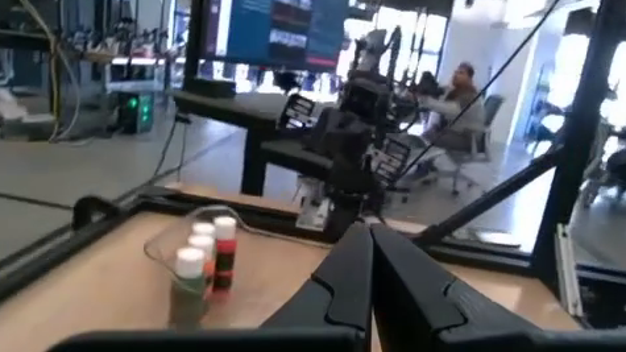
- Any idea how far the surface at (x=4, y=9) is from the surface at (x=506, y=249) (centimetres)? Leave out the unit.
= 453.0
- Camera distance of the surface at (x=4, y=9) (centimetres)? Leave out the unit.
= 373.9
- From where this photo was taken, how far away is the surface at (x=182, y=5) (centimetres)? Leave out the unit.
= 510.8
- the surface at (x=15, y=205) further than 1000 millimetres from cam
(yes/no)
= yes
